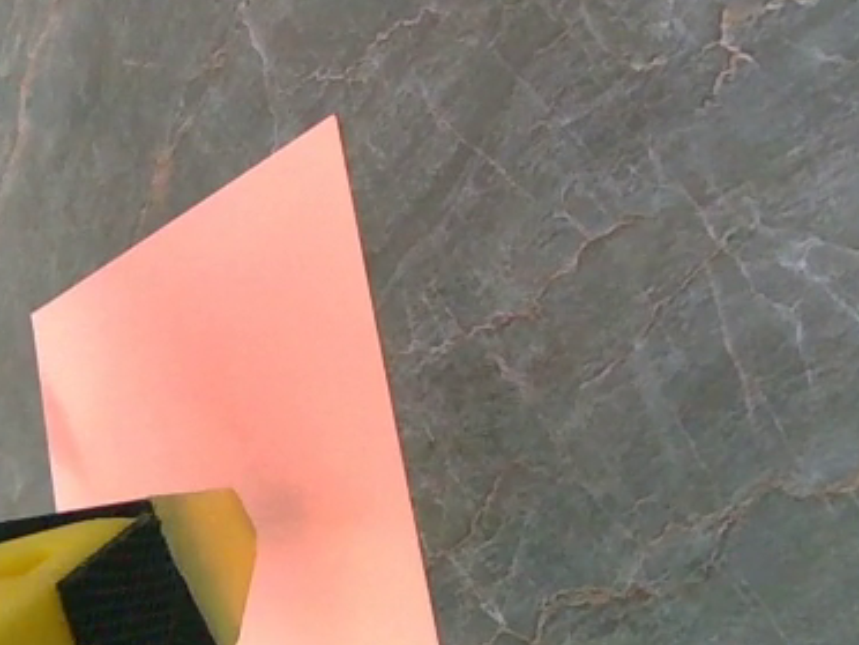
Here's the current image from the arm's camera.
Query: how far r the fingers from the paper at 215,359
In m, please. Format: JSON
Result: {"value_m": 0.182}
